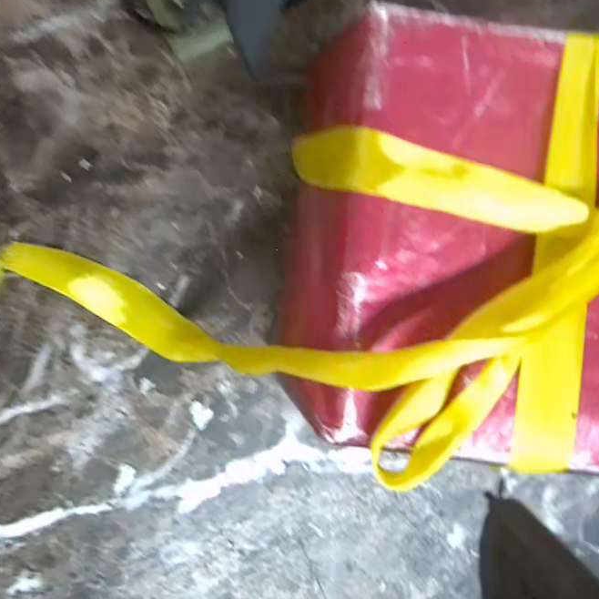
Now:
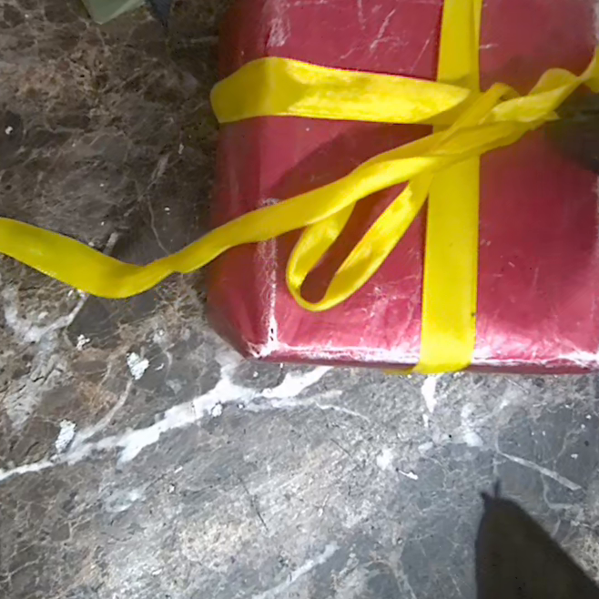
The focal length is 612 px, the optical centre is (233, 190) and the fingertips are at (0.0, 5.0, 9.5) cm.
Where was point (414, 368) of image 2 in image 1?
[504, 467]
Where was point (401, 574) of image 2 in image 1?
out of view
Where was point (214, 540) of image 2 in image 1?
out of view
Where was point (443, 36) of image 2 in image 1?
[558, 104]
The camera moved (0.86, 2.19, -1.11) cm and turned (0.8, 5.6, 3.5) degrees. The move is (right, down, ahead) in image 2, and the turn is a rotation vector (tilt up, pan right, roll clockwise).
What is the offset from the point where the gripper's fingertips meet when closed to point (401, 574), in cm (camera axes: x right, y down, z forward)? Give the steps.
Same point in image 1: out of view, so can't triangulate
Depth by eye ~ 27.5 cm
Right of the camera ~ 7.6 cm
Down from the camera ~ 16.2 cm
From the fingertips = (right, down, depth) - fingertips = (7.6, 16.2, 27.5) - (0.0, 5.0, 9.5) = (7.6, 11.2, 18.0) cm
If I closed now, would that point be between the fingertips? no
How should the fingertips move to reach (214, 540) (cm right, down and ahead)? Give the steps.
Same point in image 1: out of view, so can't triangulate
Depth by eye ~ 26.2 cm
Right of the camera ~ -0.8 cm
Down from the camera ~ 14.0 cm
From the fingertips = (right, down, depth) - fingertips = (-0.8, 14.0, 26.2) - (0.0, 5.0, 9.5) = (-0.8, 9.0, 16.7) cm
If I closed now, would that point be between the fingertips? no
